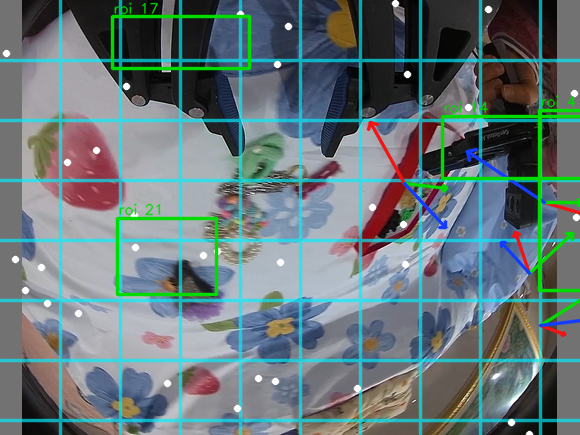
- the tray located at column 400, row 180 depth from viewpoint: 0.28 m.
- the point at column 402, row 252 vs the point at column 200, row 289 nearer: The point at column 200, row 289.
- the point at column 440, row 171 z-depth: 0.21 m.
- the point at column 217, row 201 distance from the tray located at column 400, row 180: 0.26 m.
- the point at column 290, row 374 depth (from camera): 0.44 m.
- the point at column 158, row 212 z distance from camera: 0.18 m.
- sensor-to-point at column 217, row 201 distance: 0.20 m.
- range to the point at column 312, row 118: 0.16 m.
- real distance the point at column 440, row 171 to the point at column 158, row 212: 0.34 m.
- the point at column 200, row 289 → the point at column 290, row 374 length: 0.42 m.
